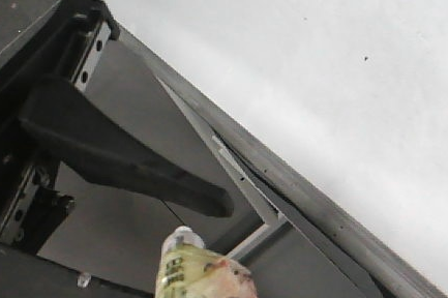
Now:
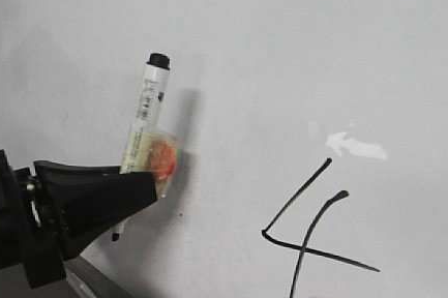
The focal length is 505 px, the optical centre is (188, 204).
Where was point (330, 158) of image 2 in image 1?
out of view
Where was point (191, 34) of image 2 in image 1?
out of view
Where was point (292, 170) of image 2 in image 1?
out of view
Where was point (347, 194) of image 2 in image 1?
out of view
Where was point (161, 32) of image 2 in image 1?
out of view
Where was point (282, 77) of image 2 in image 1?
out of view
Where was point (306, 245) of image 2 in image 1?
out of view
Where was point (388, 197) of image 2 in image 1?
out of view
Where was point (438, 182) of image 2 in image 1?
out of view
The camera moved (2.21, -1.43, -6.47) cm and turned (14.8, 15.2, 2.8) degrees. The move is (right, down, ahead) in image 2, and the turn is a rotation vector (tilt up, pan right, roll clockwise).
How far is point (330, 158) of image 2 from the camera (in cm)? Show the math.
Match in image 1: out of view, so can't triangulate
Depth by eye: about 27.0 cm
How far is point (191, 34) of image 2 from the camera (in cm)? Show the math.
Match in image 1: out of view, so can't triangulate
Depth by eye: about 35.3 cm
